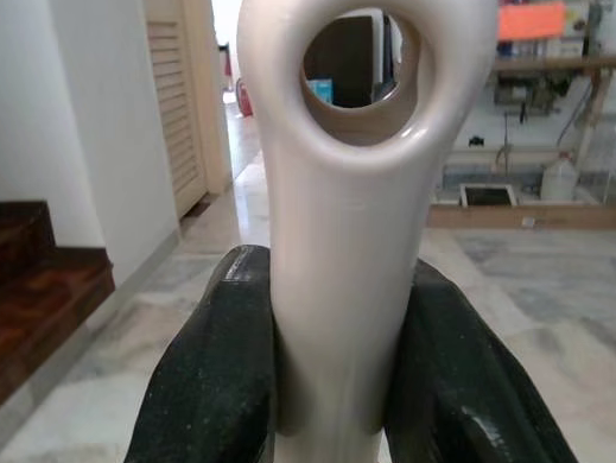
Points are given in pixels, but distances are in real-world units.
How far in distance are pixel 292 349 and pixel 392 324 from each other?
0.015 metres

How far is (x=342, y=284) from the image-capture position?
63 millimetres

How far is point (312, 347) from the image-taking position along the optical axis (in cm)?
6.8

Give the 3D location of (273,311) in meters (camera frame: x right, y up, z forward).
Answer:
(-0.005, -0.012, 0.071)

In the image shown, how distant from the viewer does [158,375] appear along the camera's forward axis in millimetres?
64

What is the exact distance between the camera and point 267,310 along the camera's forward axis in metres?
0.069

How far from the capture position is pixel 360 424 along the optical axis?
0.079 m

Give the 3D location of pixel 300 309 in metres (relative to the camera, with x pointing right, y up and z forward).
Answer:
(-0.001, -0.011, 0.066)

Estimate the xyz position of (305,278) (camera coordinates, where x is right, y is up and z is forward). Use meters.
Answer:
(0.000, -0.006, 0.064)

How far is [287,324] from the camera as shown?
0.068 m

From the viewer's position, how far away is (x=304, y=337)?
0.223 ft

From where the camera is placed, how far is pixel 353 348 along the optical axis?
69 millimetres

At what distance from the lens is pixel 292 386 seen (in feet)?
0.239

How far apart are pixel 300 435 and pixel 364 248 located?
0.037m
